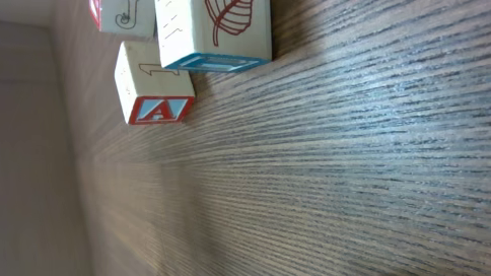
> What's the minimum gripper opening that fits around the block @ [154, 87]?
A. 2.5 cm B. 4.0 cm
B.
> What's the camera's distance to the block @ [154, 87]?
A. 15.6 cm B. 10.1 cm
A.
